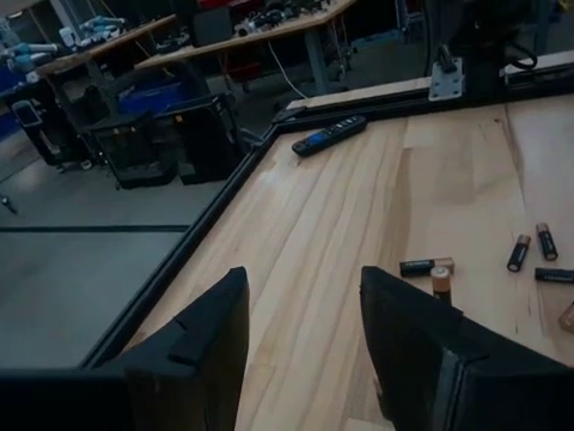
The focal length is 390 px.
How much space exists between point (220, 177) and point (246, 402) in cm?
244.9

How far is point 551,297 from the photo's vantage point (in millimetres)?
323

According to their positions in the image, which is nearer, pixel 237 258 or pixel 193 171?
pixel 237 258

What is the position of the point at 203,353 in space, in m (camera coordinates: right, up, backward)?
(-0.013, -0.022, -0.061)

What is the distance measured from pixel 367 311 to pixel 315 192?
1.535ft

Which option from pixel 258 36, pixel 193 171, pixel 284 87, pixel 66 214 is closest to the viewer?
pixel 258 36

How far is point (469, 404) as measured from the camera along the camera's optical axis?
0.192 feet

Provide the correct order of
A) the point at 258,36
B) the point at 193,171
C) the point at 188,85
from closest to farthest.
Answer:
the point at 258,36
the point at 193,171
the point at 188,85

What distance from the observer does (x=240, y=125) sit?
3.383 m

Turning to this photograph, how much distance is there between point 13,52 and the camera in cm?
328.1

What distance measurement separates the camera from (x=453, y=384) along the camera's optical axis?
62mm

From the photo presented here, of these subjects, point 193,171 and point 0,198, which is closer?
point 193,171

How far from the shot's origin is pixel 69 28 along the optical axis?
3.447m

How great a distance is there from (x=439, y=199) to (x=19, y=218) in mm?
3700

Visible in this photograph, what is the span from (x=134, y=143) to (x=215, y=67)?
131.0 centimetres

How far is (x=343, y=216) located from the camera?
496mm

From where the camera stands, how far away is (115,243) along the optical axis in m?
2.367

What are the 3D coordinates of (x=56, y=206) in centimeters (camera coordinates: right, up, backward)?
(-196.0, 7.8, -316.0)

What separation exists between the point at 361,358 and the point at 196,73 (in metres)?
3.343

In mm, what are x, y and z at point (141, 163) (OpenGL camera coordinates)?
(-1115, 399, -2898)

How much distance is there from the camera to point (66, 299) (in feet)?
6.591

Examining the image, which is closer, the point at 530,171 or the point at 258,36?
the point at 530,171

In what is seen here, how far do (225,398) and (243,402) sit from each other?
0.273 m
